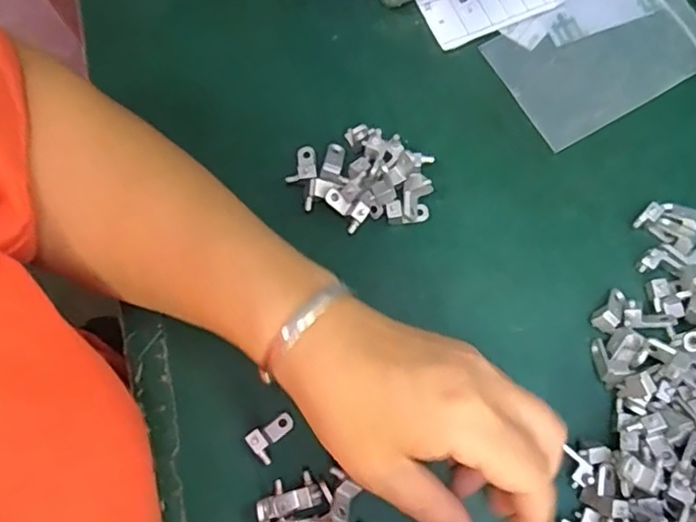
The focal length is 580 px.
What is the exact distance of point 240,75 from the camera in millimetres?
353

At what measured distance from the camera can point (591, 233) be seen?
310 mm

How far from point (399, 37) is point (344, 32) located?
0.03 meters

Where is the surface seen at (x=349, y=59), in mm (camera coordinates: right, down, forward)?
(2, -118, 353)

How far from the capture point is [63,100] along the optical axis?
0.27 meters

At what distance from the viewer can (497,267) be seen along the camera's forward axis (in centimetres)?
30.5

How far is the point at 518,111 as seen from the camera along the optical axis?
0.33 metres

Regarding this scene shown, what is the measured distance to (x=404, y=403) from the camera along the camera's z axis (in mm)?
213

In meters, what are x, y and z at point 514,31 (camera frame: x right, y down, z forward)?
(0.099, -0.135, 0.349)

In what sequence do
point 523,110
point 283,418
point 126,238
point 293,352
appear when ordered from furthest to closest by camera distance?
1. point 523,110
2. point 283,418
3. point 126,238
4. point 293,352

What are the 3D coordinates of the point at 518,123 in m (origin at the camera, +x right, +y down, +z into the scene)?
(0.098, -0.078, 0.332)

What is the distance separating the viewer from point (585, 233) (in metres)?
0.31

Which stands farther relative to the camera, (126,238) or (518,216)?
(518,216)

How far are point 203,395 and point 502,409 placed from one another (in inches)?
6.24

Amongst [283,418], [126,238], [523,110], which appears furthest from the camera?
[523,110]

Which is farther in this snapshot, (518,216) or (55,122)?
(518,216)

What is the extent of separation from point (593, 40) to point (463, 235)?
146 mm

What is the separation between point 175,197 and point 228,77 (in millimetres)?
112

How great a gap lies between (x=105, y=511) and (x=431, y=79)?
0.28 metres

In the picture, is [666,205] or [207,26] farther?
[207,26]

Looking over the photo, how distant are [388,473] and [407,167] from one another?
16.4cm

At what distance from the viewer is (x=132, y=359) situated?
1.021 feet

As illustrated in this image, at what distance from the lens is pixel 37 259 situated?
0.27 m
